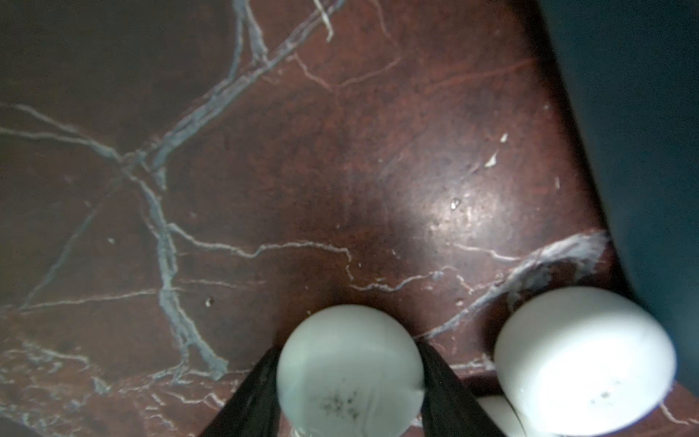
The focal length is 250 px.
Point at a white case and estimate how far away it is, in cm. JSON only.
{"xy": [347, 370], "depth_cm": 7.5}
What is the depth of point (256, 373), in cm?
7.7
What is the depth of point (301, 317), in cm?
9.1
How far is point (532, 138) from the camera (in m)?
0.071
